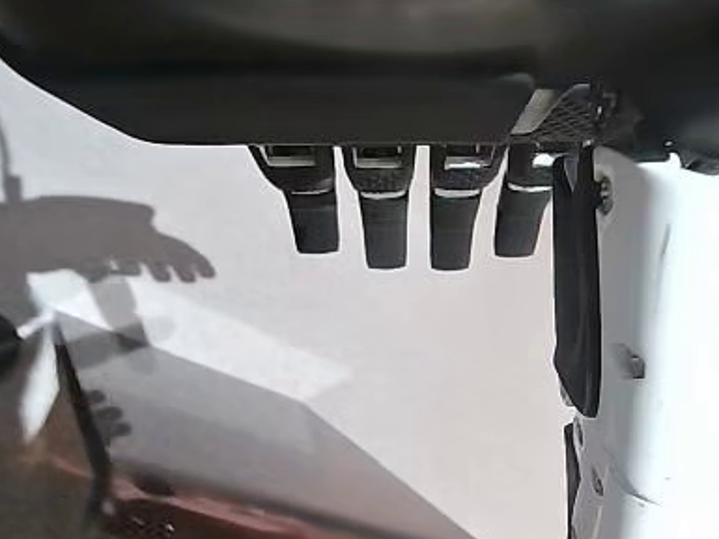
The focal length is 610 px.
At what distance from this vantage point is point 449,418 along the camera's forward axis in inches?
33.37

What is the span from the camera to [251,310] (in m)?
0.67

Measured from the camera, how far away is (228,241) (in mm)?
654

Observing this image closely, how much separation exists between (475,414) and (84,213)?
57.8 centimetres

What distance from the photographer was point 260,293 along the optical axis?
67.7cm

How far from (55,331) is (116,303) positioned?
0.06 meters

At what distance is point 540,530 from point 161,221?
31.01 inches

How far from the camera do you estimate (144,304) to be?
608mm

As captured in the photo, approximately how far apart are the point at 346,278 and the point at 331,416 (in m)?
0.17

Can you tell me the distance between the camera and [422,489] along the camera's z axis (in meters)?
0.82

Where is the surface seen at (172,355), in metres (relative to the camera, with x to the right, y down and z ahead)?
(-0.185, 0.087, 0.625)

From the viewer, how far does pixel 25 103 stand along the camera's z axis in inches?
21.56

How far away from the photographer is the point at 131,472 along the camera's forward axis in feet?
0.85

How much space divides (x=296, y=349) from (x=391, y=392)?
0.16 m

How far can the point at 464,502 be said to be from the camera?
87.3 cm

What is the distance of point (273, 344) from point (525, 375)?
1.457 feet

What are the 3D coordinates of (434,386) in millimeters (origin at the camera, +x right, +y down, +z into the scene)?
(104, 165, 828)

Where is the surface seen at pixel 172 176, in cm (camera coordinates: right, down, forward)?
(-18.0, -8.9, 62.0)
